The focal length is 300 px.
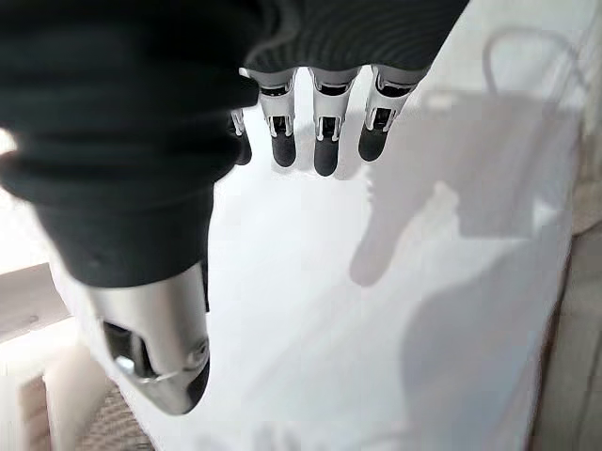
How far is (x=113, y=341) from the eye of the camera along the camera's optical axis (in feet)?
0.25

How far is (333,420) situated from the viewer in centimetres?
27.4

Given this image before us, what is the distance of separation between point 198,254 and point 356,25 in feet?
0.23

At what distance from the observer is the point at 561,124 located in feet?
0.72

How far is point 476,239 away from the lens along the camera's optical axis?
236 millimetres

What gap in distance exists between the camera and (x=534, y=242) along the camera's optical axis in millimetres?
234

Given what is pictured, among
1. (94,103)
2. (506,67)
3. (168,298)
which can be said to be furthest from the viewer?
(506,67)

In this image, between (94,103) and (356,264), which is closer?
(94,103)

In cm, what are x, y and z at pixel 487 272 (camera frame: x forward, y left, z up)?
(23.8, -16.1, -2.7)

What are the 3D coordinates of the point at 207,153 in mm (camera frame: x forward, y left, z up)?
(64, 17, 19)

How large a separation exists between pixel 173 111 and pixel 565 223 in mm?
298

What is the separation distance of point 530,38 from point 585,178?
11.2 centimetres

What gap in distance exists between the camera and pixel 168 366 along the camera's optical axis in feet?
0.26

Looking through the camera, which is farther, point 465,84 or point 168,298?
point 465,84

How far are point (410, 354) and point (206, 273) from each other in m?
0.22

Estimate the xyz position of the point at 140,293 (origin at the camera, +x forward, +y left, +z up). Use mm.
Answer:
(68, 33, -12)

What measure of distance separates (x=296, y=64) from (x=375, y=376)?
10.05 inches

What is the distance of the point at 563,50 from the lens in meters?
0.21

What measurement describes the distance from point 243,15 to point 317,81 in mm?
90

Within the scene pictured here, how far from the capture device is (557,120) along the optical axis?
0.22m

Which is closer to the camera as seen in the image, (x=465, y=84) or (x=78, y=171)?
(x=78, y=171)

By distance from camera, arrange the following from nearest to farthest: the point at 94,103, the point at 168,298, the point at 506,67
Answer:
1. the point at 94,103
2. the point at 168,298
3. the point at 506,67

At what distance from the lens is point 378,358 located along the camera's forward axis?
0.849 ft
